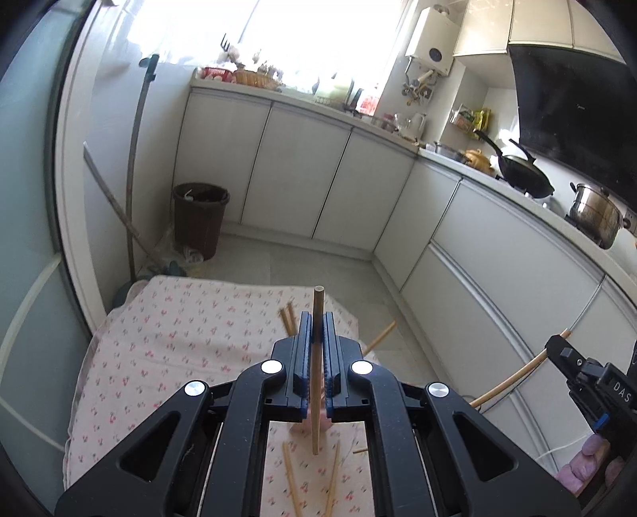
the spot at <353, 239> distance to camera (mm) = 1437
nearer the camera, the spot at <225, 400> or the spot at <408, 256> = spot at <225, 400>
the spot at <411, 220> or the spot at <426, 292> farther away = spot at <411, 220>
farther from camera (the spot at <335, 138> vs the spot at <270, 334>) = spot at <335, 138>
